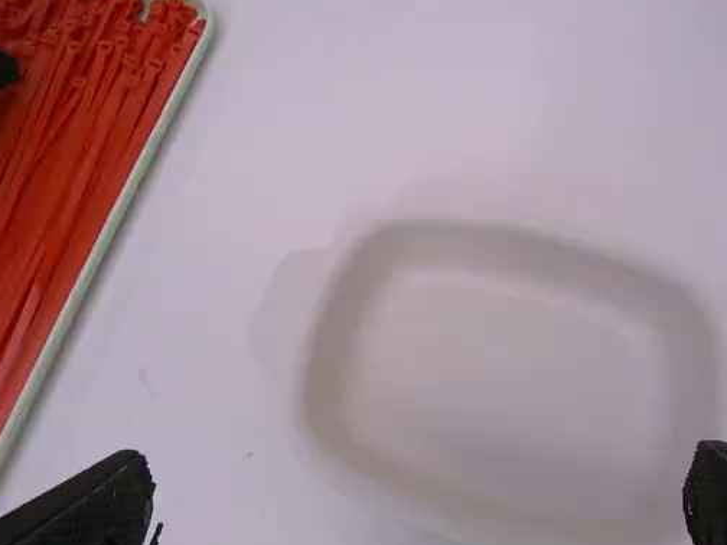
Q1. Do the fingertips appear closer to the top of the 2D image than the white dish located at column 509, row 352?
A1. no

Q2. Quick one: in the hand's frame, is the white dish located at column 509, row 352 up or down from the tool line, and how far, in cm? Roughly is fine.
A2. down: 9 cm

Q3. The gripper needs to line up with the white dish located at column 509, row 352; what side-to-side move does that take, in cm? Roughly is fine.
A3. right: 5 cm

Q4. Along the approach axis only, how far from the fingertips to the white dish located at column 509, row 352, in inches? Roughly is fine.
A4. approximately 7 in

